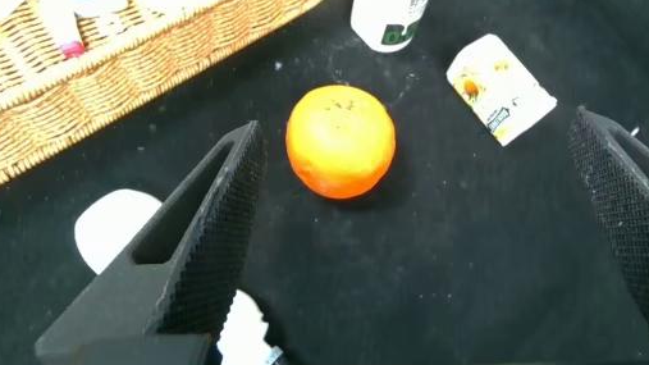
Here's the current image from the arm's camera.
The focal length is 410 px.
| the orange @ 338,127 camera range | 248 millimetres |
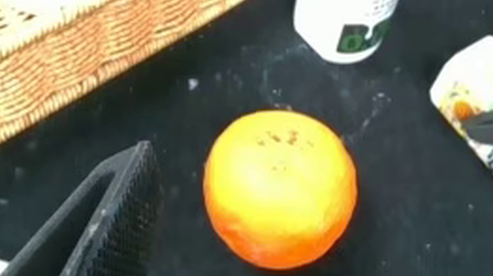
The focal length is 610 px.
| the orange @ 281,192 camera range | 260 millimetres |
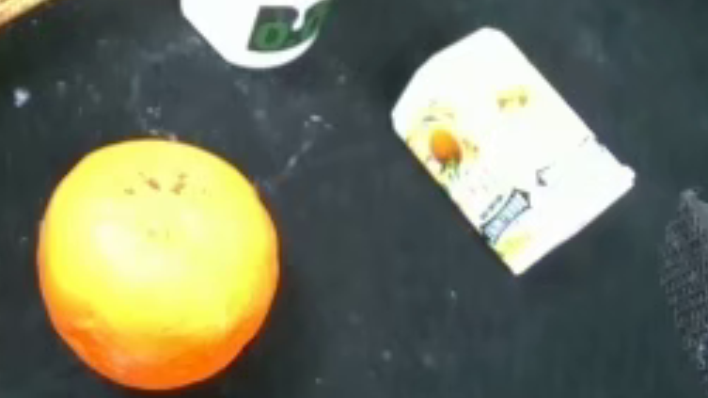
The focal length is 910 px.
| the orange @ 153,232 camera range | 248 millimetres |
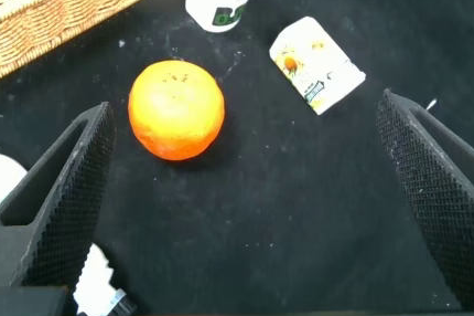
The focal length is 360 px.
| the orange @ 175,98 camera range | 242 millimetres |
